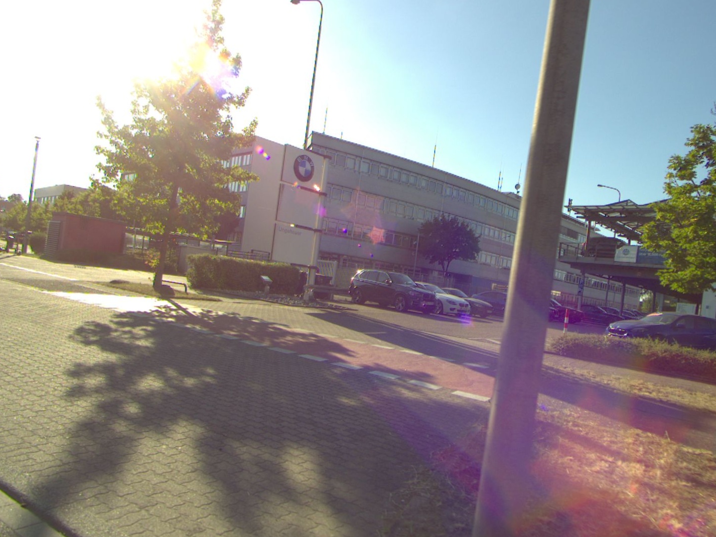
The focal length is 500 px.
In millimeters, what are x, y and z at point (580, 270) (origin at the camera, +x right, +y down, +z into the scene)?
(16538, 167, 35615)

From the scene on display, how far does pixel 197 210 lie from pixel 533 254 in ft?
55.1

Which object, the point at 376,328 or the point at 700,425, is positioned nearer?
the point at 700,425

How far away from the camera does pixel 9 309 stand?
33.2ft

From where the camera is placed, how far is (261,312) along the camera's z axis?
1456cm

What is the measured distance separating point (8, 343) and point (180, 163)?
10312 millimetres

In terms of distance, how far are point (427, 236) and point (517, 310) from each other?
54600 mm

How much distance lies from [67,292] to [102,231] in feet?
73.1

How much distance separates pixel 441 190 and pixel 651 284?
29971 mm

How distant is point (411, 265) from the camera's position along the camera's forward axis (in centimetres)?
6040

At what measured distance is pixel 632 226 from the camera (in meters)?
37.1

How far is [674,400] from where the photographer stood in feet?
25.6

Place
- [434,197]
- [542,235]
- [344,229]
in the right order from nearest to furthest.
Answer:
[542,235] < [344,229] < [434,197]

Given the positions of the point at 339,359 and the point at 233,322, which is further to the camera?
the point at 233,322

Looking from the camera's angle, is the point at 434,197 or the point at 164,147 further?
the point at 434,197

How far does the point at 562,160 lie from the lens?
2.34m

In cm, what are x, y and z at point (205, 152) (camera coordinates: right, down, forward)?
(-469, -344, 1591)

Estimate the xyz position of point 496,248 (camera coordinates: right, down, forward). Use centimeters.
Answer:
(2001, -278, 6984)

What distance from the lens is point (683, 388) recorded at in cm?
893

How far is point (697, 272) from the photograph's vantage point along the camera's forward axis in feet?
36.7

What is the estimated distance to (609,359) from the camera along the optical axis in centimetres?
1155

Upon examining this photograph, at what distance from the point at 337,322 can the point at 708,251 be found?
9394 mm

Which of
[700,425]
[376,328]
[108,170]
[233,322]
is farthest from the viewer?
[108,170]
